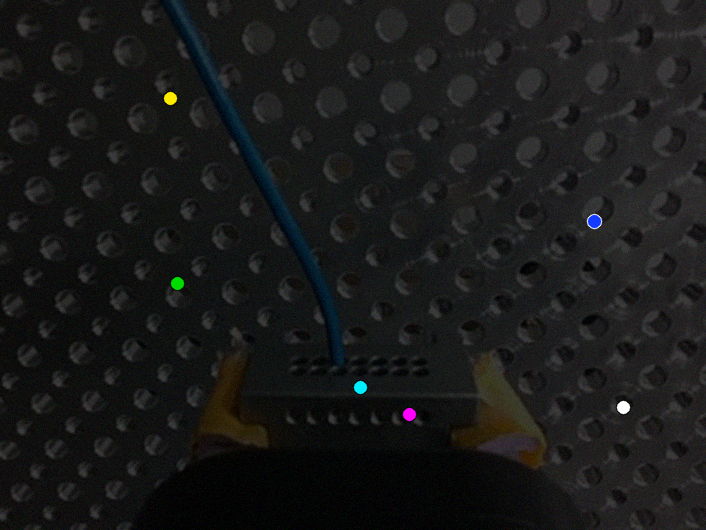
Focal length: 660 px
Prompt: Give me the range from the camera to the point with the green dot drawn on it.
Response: 230 mm

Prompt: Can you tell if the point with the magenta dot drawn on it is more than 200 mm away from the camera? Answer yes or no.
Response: no

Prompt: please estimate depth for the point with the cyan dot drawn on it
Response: 114 mm

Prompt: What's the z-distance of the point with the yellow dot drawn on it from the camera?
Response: 209 mm

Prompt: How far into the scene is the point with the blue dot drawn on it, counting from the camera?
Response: 213 mm

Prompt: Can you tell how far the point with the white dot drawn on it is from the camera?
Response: 234 mm

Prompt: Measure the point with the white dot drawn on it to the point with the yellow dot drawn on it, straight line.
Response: 185 mm

